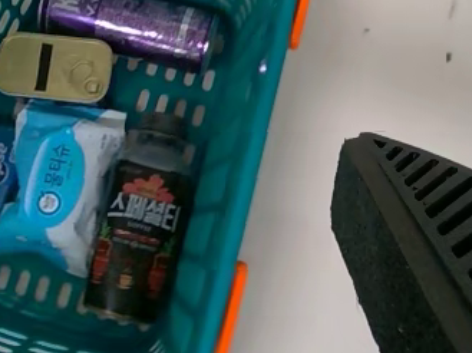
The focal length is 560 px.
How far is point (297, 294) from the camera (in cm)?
34.9
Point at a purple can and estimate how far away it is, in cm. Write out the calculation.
Location: (144, 26)
Edge pixels: (40, 2), (212, 43)
Size in pixels = sqrt((212 - 40)^2 + (43 - 2)^2) = 177 px
True size ≈ 15.4 cm
Distance = focal length * true size / size in pixels = 560 * 15.4 / 177 = 48.7 cm
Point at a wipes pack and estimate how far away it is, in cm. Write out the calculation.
Location: (66, 145)
Edge pixels: (37, 253), (76, 104)
Size in pixels = sqrt((76 - 37)^2 + (253 - 104)^2) = 154 px
True size ≈ 12.9 cm
Distance = focal length * true size / size in pixels = 560 * 12.9 / 154 = 46.9 cm
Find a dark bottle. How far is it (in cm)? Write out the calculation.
Location: (149, 195)
Edge pixels: (119, 318), (170, 115)
Size in pixels = sqrt((170 - 119)^2 + (318 - 115)^2) = 209 px
True size ≈ 16.2 cm
Distance = focal length * true size / size in pixels = 560 * 16.2 / 209 = 43.4 cm
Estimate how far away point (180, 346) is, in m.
0.324
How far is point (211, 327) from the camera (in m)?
0.280
